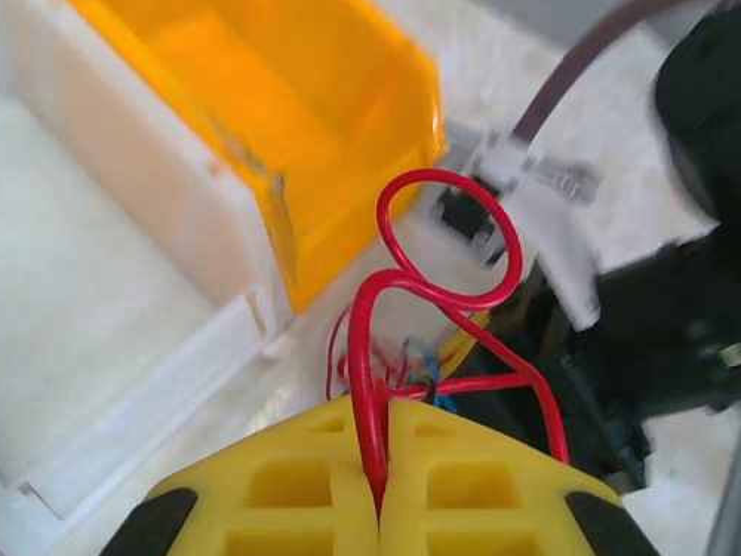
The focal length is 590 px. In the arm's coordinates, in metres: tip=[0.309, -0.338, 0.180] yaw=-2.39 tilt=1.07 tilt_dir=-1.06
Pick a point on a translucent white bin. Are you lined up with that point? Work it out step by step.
Translucent white bin: at (60, 242)
Going straight down, the gripper lands at: (208, 517)
Offset right in the picture ≈ -0.080 m
Offset up in the picture ≈ 0.102 m
Picture right, in the arm's axes = (cos(yaw), sin(yaw)) = (cos(-2.39), sin(-2.39)) = (-0.731, -0.683)
Picture up, in the arm's axes = (-sin(yaw), cos(yaw)) = (0.683, -0.731)
Move = offset right × picture right + offset up × picture up = -0.080 × (-0.731, -0.683) + 0.102 × (0.683, -0.731) = (0.128, -0.020) m
Goal = tip + move = (0.309, -0.338) + (0.128, -0.020) = (0.437, -0.358) m
Distance to move = √(0.128² + (-0.020)²) = 0.130 m
Lined up (within 0.02 m)? 0.130 ≥ 0.02, so no
